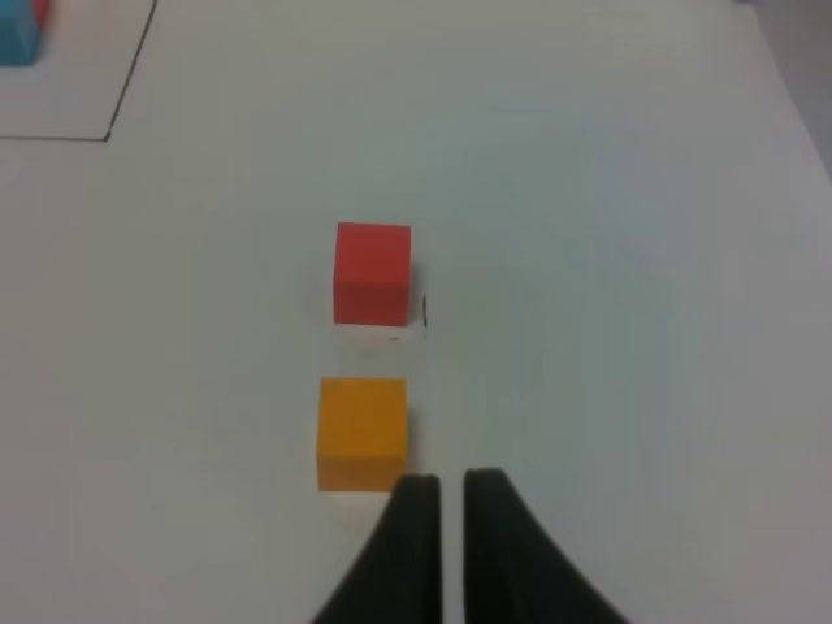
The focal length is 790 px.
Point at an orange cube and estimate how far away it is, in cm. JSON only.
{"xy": [362, 419], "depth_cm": 35.9}
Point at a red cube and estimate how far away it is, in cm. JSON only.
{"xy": [371, 282], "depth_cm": 40.8}
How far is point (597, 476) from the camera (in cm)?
39.0
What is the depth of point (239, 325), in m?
0.431
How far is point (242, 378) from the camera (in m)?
0.410
